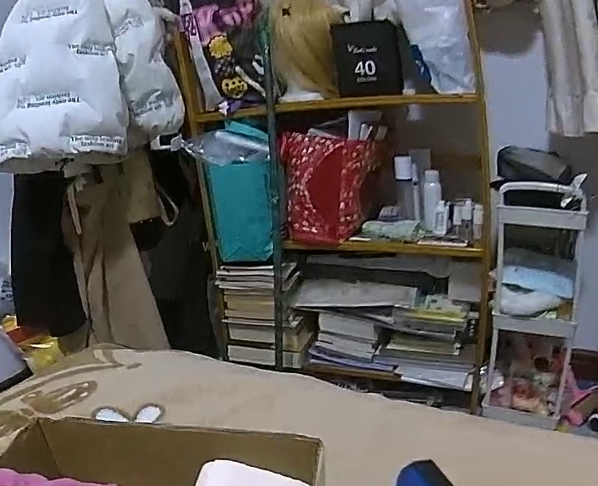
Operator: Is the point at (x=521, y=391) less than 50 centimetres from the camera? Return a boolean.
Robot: false
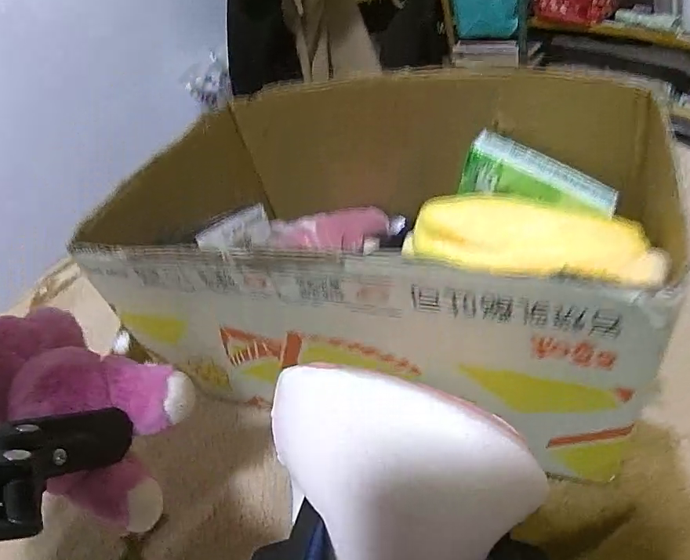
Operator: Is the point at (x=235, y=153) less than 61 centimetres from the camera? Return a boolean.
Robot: true
